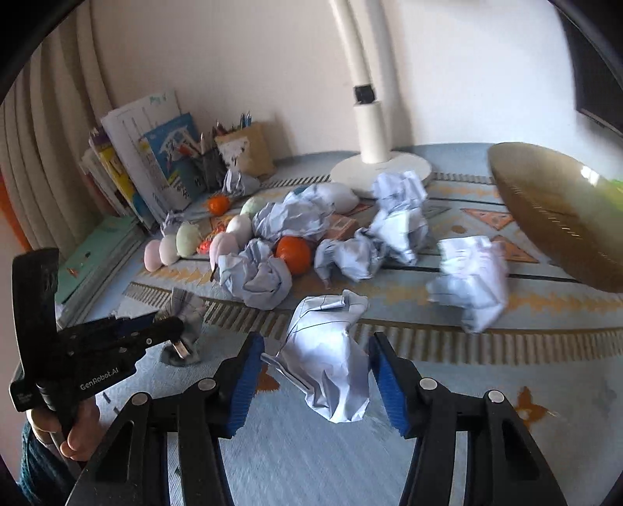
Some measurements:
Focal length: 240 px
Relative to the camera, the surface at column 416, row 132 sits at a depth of 14 in.
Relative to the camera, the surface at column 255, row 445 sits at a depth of 5 in.
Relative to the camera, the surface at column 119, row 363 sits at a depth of 4 in.
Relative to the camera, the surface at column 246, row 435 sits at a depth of 5 in.
